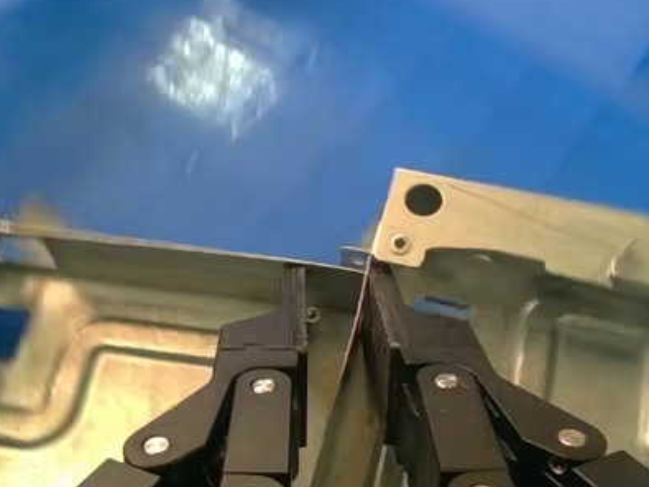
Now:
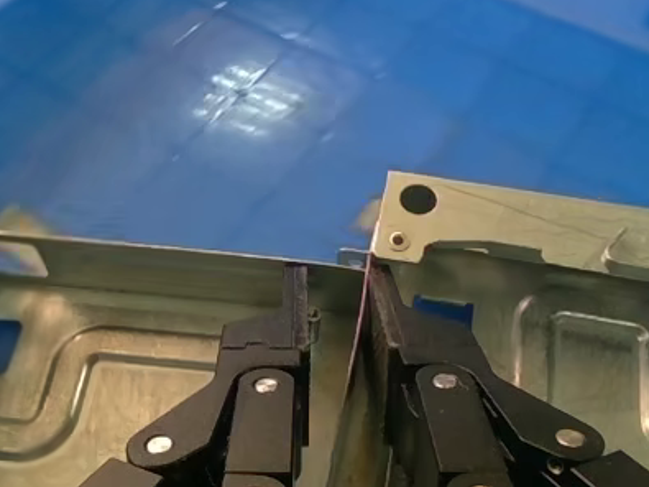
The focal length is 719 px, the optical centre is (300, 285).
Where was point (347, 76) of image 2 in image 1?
[349, 97]
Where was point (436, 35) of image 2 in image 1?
[435, 63]
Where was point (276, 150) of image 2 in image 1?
[282, 160]
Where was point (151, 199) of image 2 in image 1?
[157, 207]
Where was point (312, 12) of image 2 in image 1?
[318, 29]
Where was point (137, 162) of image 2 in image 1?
[144, 168]
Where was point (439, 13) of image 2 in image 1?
[439, 41]
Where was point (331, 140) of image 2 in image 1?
[330, 161]
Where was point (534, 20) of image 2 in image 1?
[528, 56]
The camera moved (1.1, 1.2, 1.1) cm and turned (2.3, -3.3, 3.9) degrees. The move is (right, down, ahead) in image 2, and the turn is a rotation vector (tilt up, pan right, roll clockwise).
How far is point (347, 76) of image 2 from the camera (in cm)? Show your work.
Match in image 1: (349, 97)
Lens distortion: small
Without the rotation = (349, 97) rotated by (-2.3, 3.3, -3.9) degrees = (378, 122)
Disparity in y = 122 - 76 = 46 px
Pixels from centre = 122 - 285 = -163 px
Depth = (focal length · move down - pixels from centre · move ahead) / disparity = (719 · 1.2 - (-163) · 1.1) / 46 = (862.8 - (-179.3)) / 46 = 1042.1 / 46 = 22.7 cm
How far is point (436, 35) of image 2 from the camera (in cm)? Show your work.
Match in image 1: (435, 63)
Lens distortion: small
Without the rotation = (435, 63) rotated by (-2.3, 3.3, -3.9) degrees = (462, 82)
Disparity in y = 82 - 35 = 47 px
Pixels from centre = 82 - 285 = -203 px
Depth = (focal length · move down - pixels from centre · move ahead) / disparity = (719 · 1.2 - (-203) · 1.1) / 47 = (862.8 - (-223.3)) / 47 = 1086.1 / 47 = 23.1 cm
